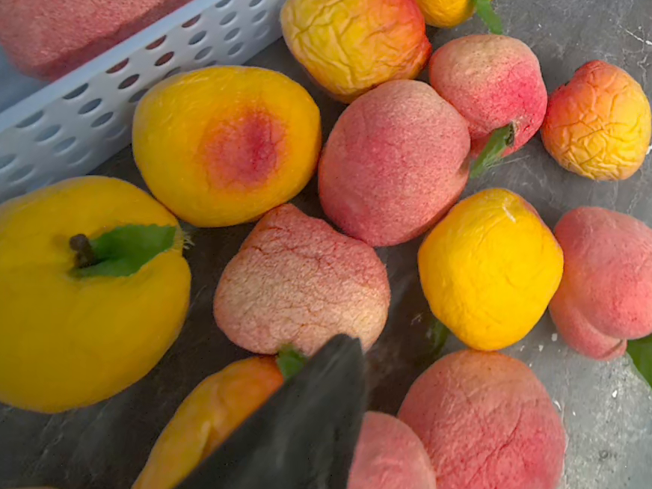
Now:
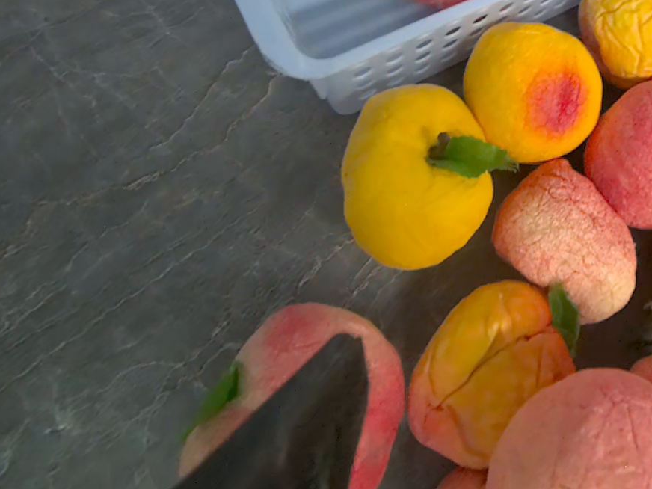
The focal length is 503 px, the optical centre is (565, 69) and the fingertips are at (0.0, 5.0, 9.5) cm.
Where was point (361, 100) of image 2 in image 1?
out of view
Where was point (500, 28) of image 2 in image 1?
[162, 85]
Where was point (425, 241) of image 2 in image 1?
[85, 369]
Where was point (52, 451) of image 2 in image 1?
out of view
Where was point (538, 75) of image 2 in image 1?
[210, 127]
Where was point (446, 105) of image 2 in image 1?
[95, 196]
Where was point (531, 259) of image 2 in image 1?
[247, 331]
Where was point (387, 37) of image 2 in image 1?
out of view
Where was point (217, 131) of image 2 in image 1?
out of view
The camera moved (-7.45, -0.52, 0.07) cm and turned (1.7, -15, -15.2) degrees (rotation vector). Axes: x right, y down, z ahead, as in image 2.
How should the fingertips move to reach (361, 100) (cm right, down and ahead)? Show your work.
In image 1: out of view, so can't triangulate
Depth ≈ 24.7 cm
Right of the camera = (x - centre x) * depth / focal length = (361 - 565) * 24.7 / 503 = -10.0 cm
Down from the camera = (y - centre y) * depth / focal length = (100 - 69) * 24.7 / 503 = 1.5 cm
Offset = (right, down, depth) - fingertips = (-10.0, 1.5, 24.7) - (0.0, 5.0, 9.5) = (-10.0, -3.5, 15.2) cm
Between the fingers? no
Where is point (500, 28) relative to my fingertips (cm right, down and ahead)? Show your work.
In image 1: (162, 85)
Lens distortion: small
Without the rotation = (162, 85) rotated by (-1.7, 15, 15.2) degrees = (350, 22)
Shift in x = 350 - 500 = -150 px
Pixels from centre = 350 - 565 = -215 px
Depth = (focal length * move right - pixels from centre * move ahead) / shift = (503 * (-7.45) - (-215) * 0.07) / (-150) = (-3747.35 - (-15.05)) / (-150) = -3732.3 / (-150) = 24.9 cm
Right of the camera = (x - centre x) * depth / focal length = (500 - 565) * 24.9 / 503 = -3.2 cm
Down from the camera = (y - centre y) * depth / focal length = (28 - 69) * 24.9 / 503 = -2.0 cm
Offset = (right, down, depth) - fingertips = (-3.2, -2.0, 24.9) - (0.0, 5.0, 9.5) = (-3.2, -7.0, 15.4) cm
Between the fingers? no
